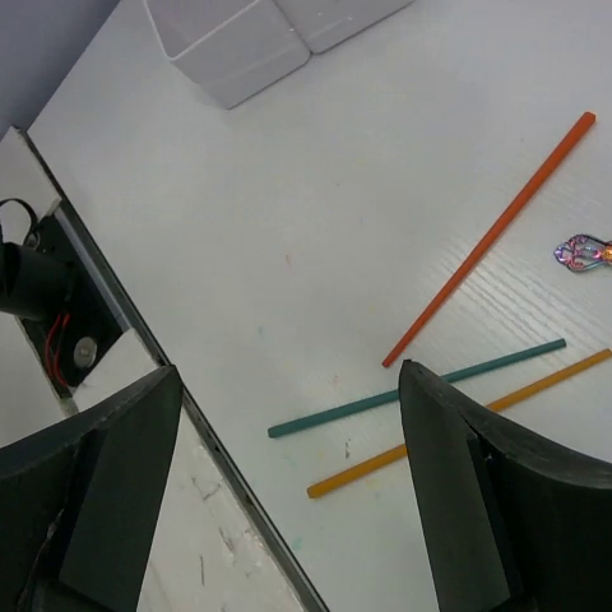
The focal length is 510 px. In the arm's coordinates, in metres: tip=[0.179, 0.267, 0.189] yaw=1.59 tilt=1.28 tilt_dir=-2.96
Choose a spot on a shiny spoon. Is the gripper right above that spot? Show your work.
Shiny spoon: at (583, 251)
Going straight down, the gripper lands at: (444, 434)
Gap right in the image ~ 0.087 m
Gap up in the image ~ 0.089 m
Image right, in the arm's axes = (cos(yaw), sin(yaw)) = (cos(1.59), sin(1.59)) = (-0.019, 1.000)
Image up, in the arm's axes = (-sin(yaw), cos(yaw)) = (-1.000, -0.019)
Move = gap right * image right + gap up * image up = 0.087 * (-0.019, 1.000) + 0.089 * (-1.000, -0.019) = (-0.091, 0.085) m
Goal = tip + move = (0.179, 0.267) + (-0.091, 0.085) = (0.088, 0.352) m
Length of the move = sqrt((-0.091)**2 + 0.085**2) = 0.125 m
Lined up (within 0.02 m)? 0.125 >= 0.02, so no
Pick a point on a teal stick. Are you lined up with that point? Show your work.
Teal stick: at (323, 417)
Going straight down, the gripper lands at: (444, 434)
Gap right in the image ~ -0.076 m
Gap up in the image ~ 0.016 m
Image right, in the arm's axes = (cos(yaw), sin(yaw)) = (cos(1.59), sin(1.59)) = (-0.019, 1.000)
Image up, in the arm's axes = (-sin(yaw), cos(yaw)) = (-1.000, -0.019)
Move = gap right * image right + gap up * image up = -0.076 * (-0.019, 1.000) + 0.016 * (-1.000, -0.019) = (-0.015, -0.076) m
Goal = tip + move = (0.179, 0.267) + (-0.015, -0.076) = (0.164, 0.191) m
Length of the move = sqrt((-0.015)**2 + (-0.076)**2) = 0.077 m
Lined up (within 0.02 m)? 0.077 >= 0.02, so no
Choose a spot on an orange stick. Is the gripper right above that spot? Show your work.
Orange stick: at (575, 134)
Going straight down, the gripper lands at: (444, 434)
Gap right in the image ~ 0.097 m
Gap up in the image ~ 0.159 m
Image right, in the arm's axes = (cos(yaw), sin(yaw)) = (cos(1.59), sin(1.59)) = (-0.019, 1.000)
Image up, in the arm's axes = (-sin(yaw), cos(yaw)) = (-1.000, -0.019)
Move = gap right * image right + gap up * image up = 0.097 * (-0.019, 1.000) + 0.159 * (-1.000, -0.019) = (-0.161, 0.094) m
Goal = tip + move = (0.179, 0.267) + (-0.161, 0.094) = (0.018, 0.361) m
Length of the move = sqrt((-0.161)**2 + 0.094**2) = 0.186 m
Lined up (within 0.02 m)? 0.186 >= 0.02, so no
